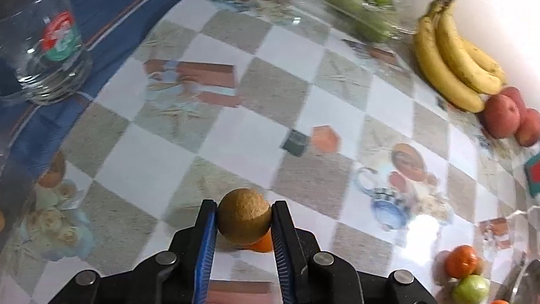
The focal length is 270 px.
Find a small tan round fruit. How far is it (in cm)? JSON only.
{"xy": [244, 214], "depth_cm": 11.0}
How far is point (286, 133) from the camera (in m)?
0.244
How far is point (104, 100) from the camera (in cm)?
23.2
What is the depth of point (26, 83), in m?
0.196
